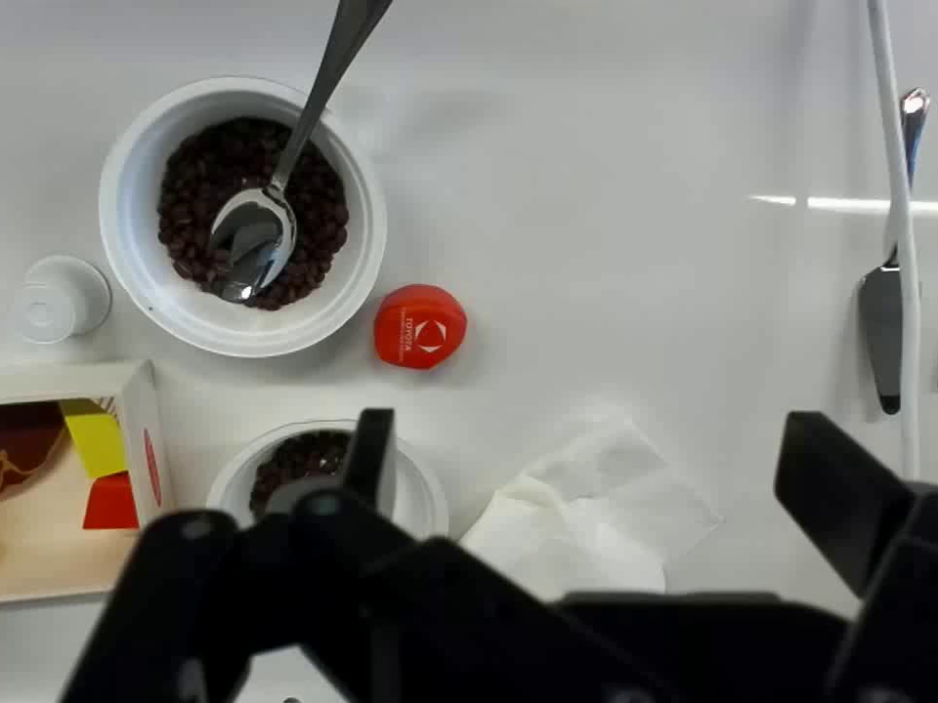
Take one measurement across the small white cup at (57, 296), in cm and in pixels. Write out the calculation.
Physical size ≈ 5.1 cm
Opposite edges: (44, 257), (70, 336)
Size in pixels = sqrt((70 - 44)^2 + (336 - 257)^2) = 83 px
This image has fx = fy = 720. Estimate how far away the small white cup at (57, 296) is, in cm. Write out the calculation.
Distance from the camera = focal length * physical size / size in pixels = 720 * 5.1 / 83 = 44.2 cm
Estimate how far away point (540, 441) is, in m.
0.53
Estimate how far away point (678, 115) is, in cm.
46.6
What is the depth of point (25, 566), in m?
0.47
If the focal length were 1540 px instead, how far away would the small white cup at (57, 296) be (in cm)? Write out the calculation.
Distance from the camera = focal length * physical size / size in pixels = 1540 * 5.1 / 83 = 94.6 cm
